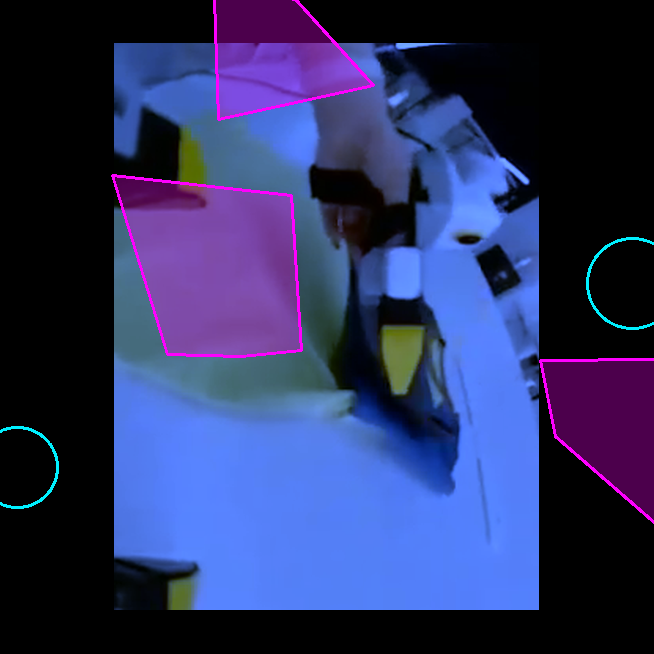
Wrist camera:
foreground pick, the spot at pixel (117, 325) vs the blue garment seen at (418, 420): the spot at pixel (117, 325)
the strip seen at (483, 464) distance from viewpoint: 14.4in
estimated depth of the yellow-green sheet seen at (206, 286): 7.6in
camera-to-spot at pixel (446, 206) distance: 8.3in
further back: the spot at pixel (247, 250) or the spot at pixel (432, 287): the spot at pixel (432, 287)
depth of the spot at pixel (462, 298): 27.1in
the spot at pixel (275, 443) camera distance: 6.8in
